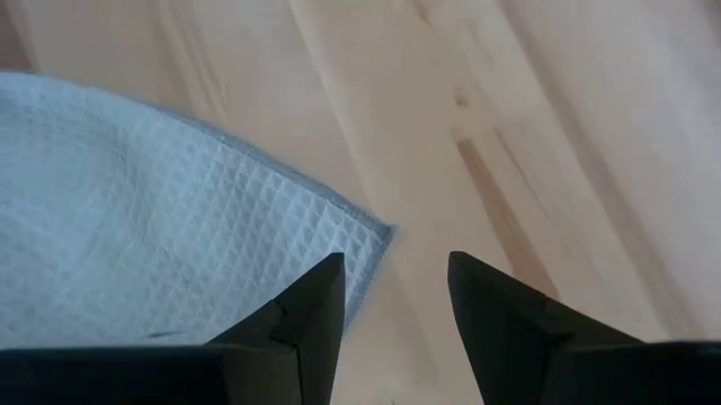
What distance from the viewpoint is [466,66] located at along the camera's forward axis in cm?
15.8

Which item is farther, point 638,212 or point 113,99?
point 113,99

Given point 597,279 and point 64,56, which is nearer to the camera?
point 597,279

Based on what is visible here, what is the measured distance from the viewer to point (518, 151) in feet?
0.492

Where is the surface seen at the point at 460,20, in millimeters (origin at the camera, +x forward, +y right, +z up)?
(162, 41, 81)

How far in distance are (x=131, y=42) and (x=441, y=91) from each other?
0.517ft

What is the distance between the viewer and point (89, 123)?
17.6 cm

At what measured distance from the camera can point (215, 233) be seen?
0.164 metres

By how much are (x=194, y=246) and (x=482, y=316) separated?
0.430 feet

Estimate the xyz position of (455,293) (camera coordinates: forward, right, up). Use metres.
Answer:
(0.100, 0.024, -0.024)

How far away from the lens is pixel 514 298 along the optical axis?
7.5 cm

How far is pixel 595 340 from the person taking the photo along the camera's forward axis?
59mm

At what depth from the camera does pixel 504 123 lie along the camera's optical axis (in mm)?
153

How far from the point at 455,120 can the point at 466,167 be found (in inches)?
0.80

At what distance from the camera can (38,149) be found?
0.597ft

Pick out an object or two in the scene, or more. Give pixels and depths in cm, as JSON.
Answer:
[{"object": "towel", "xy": [169, 248], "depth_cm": 16.6}]

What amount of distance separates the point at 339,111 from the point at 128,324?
0.435 feet
